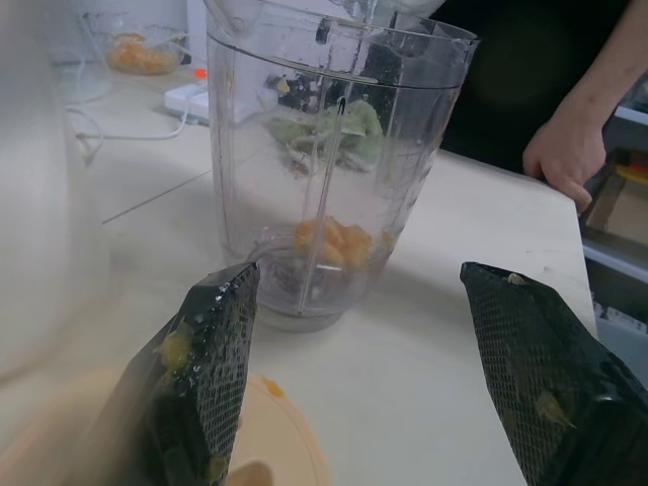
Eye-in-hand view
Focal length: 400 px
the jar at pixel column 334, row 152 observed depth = 16 centimetres.
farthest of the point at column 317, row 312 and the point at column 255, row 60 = The point at column 317, row 312.
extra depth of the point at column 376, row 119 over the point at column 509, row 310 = 8 centimetres.
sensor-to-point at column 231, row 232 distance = 21 centimetres.
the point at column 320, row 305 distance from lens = 23 centimetres.
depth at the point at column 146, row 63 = 61 centimetres.
